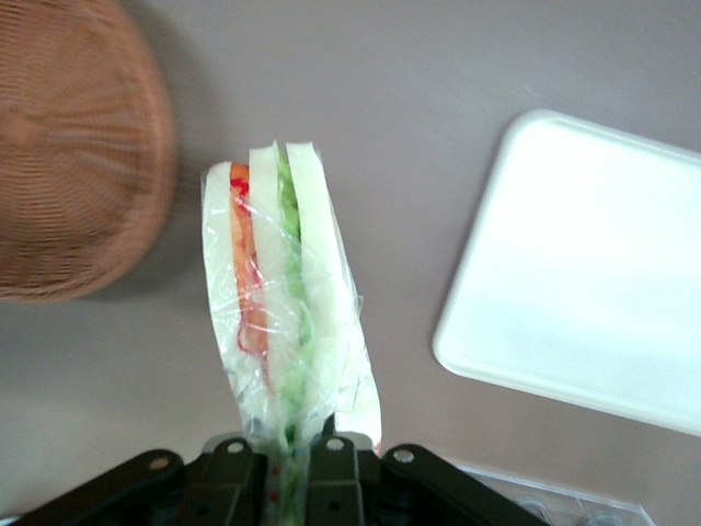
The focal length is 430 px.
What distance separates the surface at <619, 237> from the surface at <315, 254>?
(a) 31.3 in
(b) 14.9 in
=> b
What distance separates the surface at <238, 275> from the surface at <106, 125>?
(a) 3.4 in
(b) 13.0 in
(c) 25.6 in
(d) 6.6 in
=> b
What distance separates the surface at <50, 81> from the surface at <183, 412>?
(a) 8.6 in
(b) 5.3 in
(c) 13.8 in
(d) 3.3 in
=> c
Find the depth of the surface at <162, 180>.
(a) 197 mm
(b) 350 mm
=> b
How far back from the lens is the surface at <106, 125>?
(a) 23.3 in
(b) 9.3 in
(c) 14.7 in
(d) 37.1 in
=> c
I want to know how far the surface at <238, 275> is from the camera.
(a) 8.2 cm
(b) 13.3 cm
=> b
